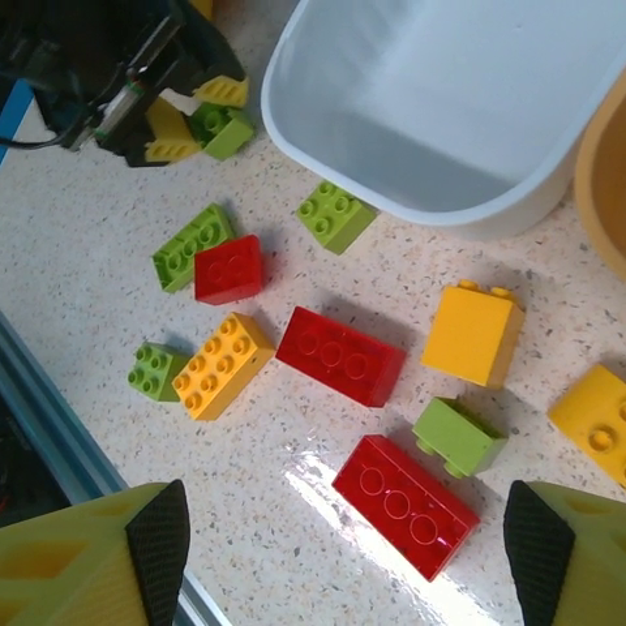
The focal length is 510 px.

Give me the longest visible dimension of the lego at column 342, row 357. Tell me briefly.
Approximately 0.066m.

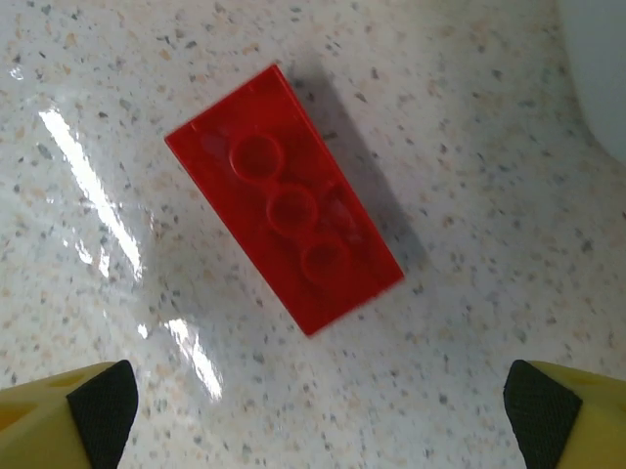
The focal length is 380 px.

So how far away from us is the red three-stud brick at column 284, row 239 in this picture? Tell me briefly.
0.099m or so.

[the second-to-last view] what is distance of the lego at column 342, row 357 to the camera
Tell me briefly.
Depth: 0.263m.

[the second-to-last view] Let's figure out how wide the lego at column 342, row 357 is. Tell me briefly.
Just about 0.032m.

